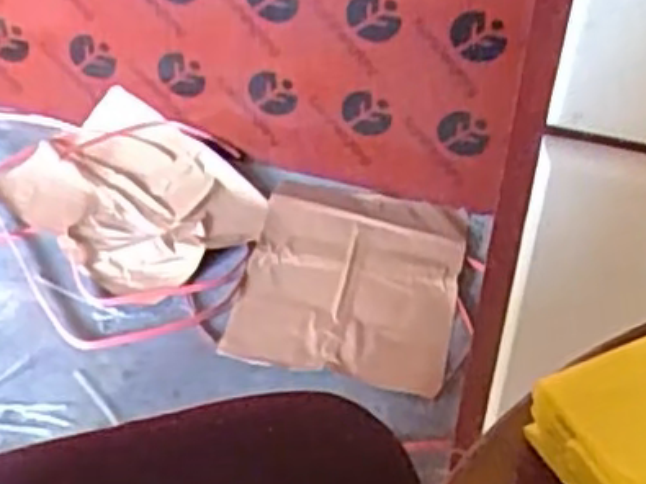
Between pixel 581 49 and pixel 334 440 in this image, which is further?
pixel 581 49

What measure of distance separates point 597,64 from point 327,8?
2.267 ft

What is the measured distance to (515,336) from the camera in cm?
80.1

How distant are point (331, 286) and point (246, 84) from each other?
334mm

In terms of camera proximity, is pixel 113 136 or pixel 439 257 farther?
pixel 113 136

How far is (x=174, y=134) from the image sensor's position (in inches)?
58.47

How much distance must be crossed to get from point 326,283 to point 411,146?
24.1 cm

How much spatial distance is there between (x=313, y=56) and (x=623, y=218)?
71.5 cm

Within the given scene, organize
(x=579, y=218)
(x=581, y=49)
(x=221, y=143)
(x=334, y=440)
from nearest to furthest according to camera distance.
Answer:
(x=334, y=440) → (x=581, y=49) → (x=579, y=218) → (x=221, y=143)

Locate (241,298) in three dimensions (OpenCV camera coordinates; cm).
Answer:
(-10.4, 7.2, 128.6)

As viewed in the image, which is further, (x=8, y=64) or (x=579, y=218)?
(x=8, y=64)

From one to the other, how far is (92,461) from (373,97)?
992mm

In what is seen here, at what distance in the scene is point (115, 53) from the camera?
1462 millimetres

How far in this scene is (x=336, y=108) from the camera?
4.609 feet

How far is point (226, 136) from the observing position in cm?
149.9

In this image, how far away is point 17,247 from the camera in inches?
52.13

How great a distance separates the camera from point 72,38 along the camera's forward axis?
1460mm

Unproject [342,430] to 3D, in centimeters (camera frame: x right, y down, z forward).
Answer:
(0.9, 9.0, 48.1)

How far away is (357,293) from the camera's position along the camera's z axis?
1.31 meters

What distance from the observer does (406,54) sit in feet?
4.33

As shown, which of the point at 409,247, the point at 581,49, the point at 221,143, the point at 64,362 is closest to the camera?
the point at 581,49

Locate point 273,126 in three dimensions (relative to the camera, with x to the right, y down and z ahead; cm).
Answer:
(-7.1, -16.7, 146.1)

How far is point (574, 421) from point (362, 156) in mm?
991
